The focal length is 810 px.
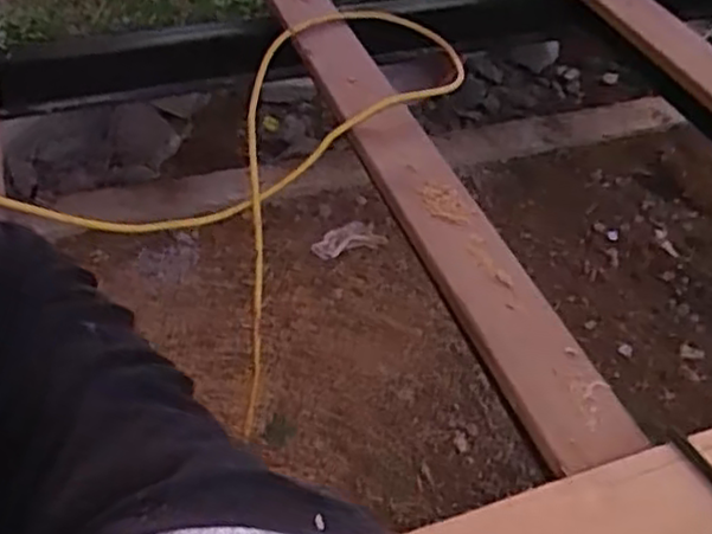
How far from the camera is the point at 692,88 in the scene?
1.18m

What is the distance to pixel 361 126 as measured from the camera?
1.04 meters

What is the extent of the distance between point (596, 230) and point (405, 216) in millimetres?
1718

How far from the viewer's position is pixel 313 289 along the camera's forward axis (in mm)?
2204

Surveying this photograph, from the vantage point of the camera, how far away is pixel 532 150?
9.106 feet

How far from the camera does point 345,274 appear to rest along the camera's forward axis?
230.3cm

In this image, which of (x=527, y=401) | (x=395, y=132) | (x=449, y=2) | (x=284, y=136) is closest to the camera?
(x=527, y=401)

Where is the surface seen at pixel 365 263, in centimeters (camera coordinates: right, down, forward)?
(2.7, -1.0, 230.6)

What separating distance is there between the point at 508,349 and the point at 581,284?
1.70 metres

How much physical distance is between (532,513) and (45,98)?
1118mm

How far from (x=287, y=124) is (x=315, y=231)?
1.615 feet

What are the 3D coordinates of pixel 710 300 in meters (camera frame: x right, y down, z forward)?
(0.987, 0.093, 2.272)

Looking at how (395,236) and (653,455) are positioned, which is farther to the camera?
(395,236)

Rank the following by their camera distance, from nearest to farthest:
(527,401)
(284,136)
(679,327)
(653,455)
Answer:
1. (653,455)
2. (527,401)
3. (679,327)
4. (284,136)

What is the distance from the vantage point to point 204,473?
22.4 cm

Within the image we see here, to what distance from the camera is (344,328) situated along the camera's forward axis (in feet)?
7.01

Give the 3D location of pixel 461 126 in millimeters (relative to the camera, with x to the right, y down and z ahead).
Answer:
(361, -483, 2802)

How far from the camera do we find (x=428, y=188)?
95.6 cm

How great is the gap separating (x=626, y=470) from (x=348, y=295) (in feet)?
5.10

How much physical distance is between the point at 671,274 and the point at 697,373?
39.5 cm

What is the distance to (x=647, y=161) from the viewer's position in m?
2.77

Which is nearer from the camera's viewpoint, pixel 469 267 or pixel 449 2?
pixel 469 267

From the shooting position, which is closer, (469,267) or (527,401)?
(527,401)
